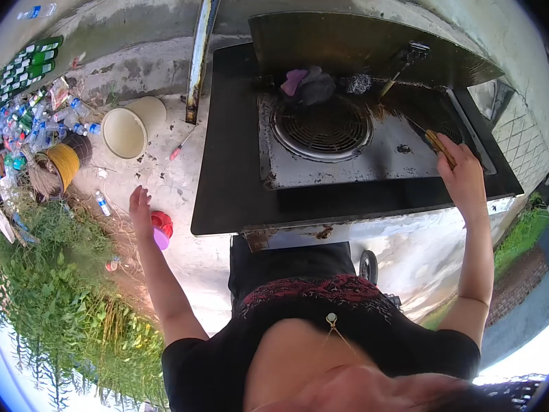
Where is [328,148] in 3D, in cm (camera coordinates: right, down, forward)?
(11.4, -12.1, 42.5)

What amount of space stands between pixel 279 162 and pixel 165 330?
15.30 inches

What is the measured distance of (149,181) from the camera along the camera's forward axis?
114.5 centimetres

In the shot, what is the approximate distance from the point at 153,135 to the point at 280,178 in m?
0.920

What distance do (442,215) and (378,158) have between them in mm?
183

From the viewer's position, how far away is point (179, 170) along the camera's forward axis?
3.740 ft

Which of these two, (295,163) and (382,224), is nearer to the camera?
(382,224)

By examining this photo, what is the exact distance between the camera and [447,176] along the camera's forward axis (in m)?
0.231

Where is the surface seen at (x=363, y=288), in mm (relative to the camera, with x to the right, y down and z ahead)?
(127, 115, 263)

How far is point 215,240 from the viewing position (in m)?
1.547

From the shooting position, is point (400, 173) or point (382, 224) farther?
point (400, 173)

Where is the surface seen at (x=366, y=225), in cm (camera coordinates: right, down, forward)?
(14.6, 3.0, 31.3)

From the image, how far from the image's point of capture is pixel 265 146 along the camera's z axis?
428mm

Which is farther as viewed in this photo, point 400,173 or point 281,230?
point 400,173

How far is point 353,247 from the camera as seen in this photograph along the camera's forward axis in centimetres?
163.9

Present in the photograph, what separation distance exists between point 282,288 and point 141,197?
0.370 meters

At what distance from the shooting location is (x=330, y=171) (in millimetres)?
405

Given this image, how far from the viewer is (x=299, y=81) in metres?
0.402

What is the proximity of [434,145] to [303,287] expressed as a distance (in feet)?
1.007

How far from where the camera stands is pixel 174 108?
2.934ft

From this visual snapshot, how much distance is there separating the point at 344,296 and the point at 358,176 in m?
0.244
